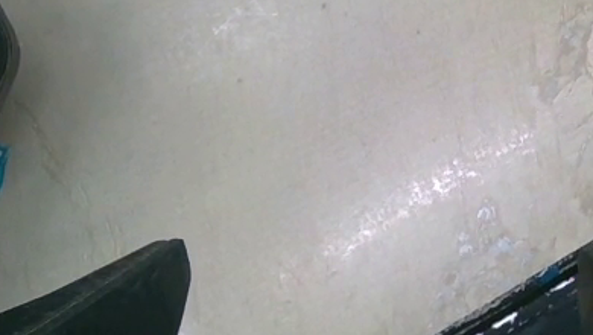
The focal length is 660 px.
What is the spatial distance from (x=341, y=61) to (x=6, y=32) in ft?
0.570

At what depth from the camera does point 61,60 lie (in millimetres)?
341

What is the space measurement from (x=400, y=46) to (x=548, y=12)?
100 millimetres

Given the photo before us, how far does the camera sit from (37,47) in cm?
33.8

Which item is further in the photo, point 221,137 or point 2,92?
point 221,137

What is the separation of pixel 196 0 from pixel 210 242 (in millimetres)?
127

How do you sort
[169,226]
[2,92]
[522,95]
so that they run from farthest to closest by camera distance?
[522,95], [169,226], [2,92]

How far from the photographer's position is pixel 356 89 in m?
0.368

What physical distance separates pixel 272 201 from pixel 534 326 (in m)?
0.187

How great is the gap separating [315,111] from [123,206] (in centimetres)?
11.0

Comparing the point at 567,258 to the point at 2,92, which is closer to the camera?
the point at 2,92

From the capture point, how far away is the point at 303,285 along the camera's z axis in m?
0.374

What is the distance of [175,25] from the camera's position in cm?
34.8

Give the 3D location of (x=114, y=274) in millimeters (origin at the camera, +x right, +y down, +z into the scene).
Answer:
(-31, 19, 123)

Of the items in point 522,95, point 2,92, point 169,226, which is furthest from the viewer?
point 522,95

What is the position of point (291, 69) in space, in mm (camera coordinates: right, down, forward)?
(-2, -53, 360)

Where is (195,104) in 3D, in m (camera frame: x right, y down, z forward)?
(-0.051, -0.033, 0.354)

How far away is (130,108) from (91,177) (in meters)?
0.039

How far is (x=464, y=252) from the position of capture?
39.1 centimetres

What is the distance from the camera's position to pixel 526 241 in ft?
1.307

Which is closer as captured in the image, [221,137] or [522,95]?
[221,137]

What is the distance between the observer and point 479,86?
0.381 metres

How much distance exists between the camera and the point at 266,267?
37.0cm
